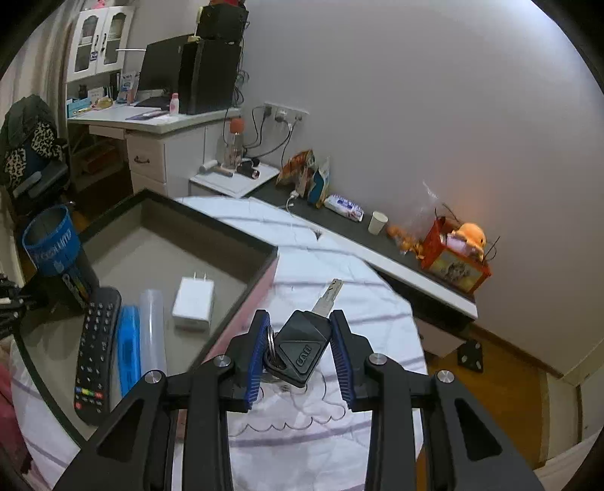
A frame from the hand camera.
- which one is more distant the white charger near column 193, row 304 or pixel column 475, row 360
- Pixel column 475, row 360, it's more distant.
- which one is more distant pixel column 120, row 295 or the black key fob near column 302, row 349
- Pixel column 120, row 295, it's more distant.
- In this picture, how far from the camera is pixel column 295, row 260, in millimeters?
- The camera is 332 mm from pixel column 295, row 260.
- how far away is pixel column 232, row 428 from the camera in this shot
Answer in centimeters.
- Approximately 16.1 cm.
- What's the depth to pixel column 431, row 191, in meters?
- About 0.917 m.
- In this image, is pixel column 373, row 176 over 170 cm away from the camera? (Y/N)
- N
